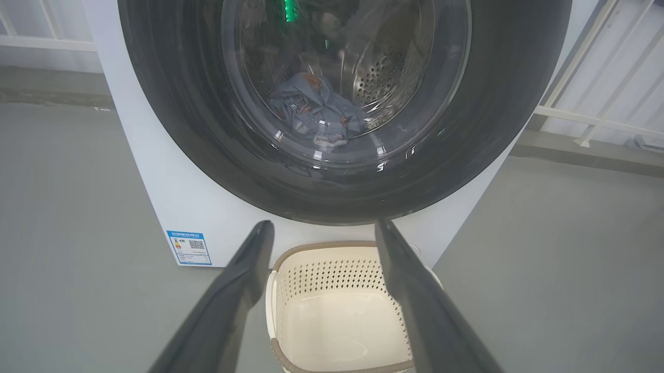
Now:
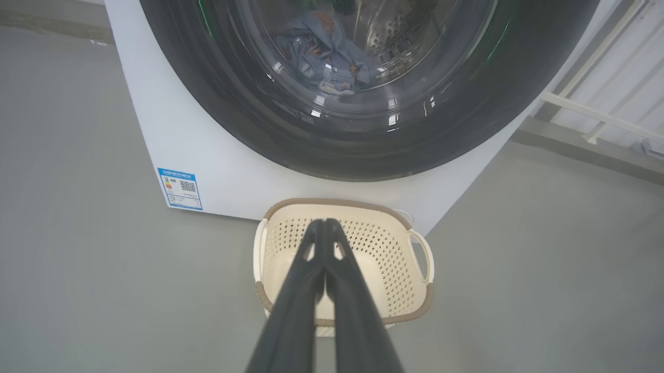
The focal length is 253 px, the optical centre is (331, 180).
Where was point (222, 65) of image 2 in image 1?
[222, 136]
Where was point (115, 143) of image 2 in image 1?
[123, 206]
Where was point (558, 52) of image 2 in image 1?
[529, 90]
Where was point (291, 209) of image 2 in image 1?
[299, 256]
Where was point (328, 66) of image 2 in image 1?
[320, 122]
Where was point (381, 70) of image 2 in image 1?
[368, 120]
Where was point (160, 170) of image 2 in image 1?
[169, 232]
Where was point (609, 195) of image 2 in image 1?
[612, 197]
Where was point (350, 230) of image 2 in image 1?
[359, 268]
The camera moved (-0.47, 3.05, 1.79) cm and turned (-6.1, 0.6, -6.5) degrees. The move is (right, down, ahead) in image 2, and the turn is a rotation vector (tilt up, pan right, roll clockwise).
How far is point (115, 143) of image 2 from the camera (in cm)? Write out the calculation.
In image 1: (123, 206)
Lens distortion: too large to triangulate
Depth ≈ 61.6 cm
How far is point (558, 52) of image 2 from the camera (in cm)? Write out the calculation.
In image 1: (529, 90)
Lens distortion: too large to triangulate
Depth ≈ 25.9 cm
